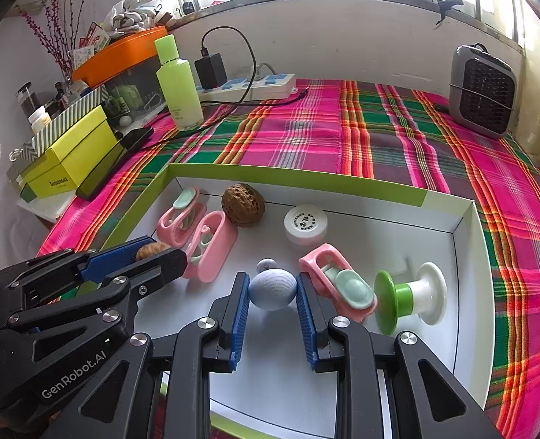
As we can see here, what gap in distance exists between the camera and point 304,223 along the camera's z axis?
0.135 meters

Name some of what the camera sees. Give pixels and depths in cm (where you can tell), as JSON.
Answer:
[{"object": "white cap", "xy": [305, 225], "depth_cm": 13.4}, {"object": "green-white spool", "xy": [411, 298], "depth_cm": 8.2}, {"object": "pale blue-grey ball", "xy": [272, 291], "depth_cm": 10.8}, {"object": "brown walnut", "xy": [150, 250]}]

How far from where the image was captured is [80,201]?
25.7cm

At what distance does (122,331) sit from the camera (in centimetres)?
6.3

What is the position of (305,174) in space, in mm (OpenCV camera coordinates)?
(23, -29, 145)

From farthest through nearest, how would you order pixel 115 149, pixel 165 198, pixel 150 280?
pixel 115 149 > pixel 165 198 > pixel 150 280

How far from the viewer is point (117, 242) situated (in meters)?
0.142

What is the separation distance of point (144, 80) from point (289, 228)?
0.543m

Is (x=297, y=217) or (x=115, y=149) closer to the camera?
(x=297, y=217)

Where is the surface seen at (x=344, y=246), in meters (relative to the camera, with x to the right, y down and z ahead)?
(0.049, 0.017, 0.141)

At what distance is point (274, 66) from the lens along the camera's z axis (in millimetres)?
453

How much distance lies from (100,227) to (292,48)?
1.685 feet

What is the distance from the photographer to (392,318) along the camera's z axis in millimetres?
84

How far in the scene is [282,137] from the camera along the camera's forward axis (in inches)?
9.45

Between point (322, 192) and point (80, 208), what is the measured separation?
12.85 inches

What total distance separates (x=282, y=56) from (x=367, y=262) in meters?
0.509

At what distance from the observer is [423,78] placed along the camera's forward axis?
0.353 meters

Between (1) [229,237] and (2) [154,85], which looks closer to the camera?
(1) [229,237]
